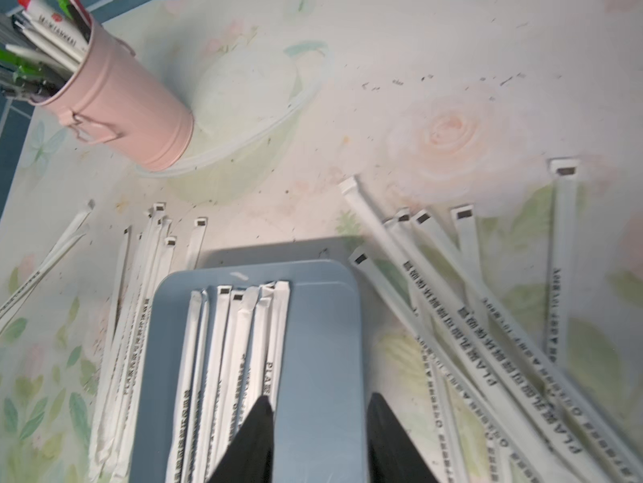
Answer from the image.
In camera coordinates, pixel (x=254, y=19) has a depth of 35.3 cm.
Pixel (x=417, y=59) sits 26.4 cm from the camera.
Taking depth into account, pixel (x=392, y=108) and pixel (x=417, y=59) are 5.1 cm apart.
